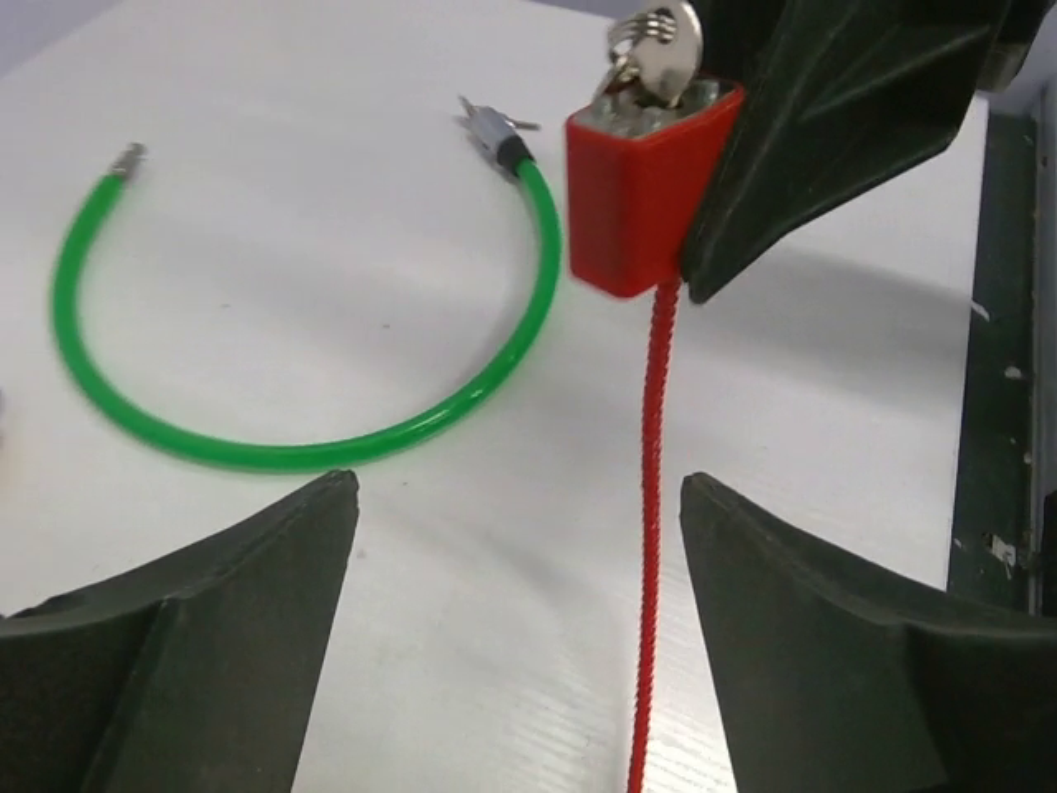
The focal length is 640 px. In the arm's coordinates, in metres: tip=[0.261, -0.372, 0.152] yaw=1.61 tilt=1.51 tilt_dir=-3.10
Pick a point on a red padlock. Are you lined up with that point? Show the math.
Red padlock: pixel (639, 166)
Spot straight below the gripper: (518, 652)
Gap right in the picture ≈ 0.020 m
Gap up in the picture ≈ 0.017 m
Picture right, in the arm's axes = (cos(yaw), sin(yaw)) = (cos(1.61), sin(1.61)) = (-0.039, 0.999)
Picture up, in the arm's axes = (-sin(yaw), cos(yaw)) = (-0.999, -0.039)
Move = gap right × picture right + gap up × picture up = 0.020 × (-0.039, 0.999) + 0.017 × (-0.999, -0.039) = (-0.018, 0.019) m
Target = tip + move = (0.261, -0.372) + (-0.018, 0.019) = (0.243, -0.353) m
Distance to move = √((-0.018)² + 0.019²) = 0.026 m
Lined up (within 0.02 m)? 0.026 ≥ 0.02, so no
